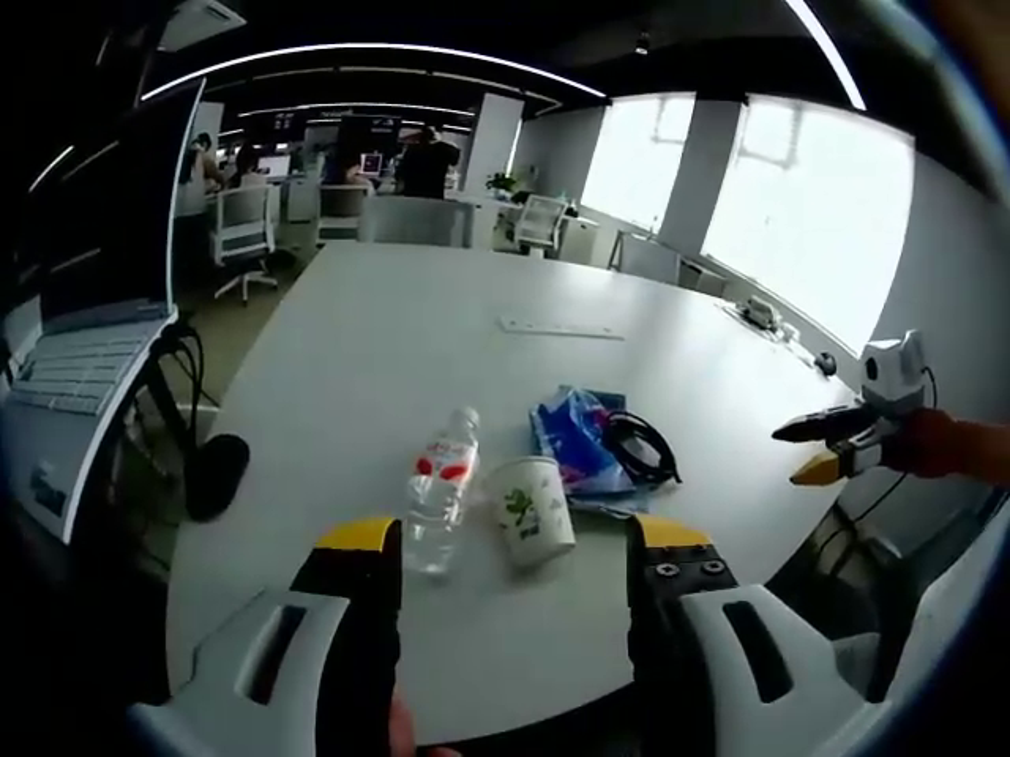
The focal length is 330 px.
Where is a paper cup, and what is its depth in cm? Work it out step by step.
Pixel: (534, 510)
Opposite edges: (496, 522), (566, 500)
Size in pixels = √((566 - 496)² + (522 - 500)²) = 73 px
True size ≈ 5.9 cm
Depth = focal length × true size / size in pixels = 330 × 5.9 / 73 = 26.7 cm
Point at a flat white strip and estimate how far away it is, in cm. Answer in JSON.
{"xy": [562, 328], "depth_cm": 68.0}
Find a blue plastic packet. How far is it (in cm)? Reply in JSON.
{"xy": [572, 440], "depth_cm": 35.4}
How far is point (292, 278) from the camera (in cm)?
236.8
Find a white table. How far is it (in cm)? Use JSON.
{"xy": [395, 331], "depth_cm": 52.9}
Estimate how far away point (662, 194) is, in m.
2.922
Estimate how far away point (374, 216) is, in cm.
97.5
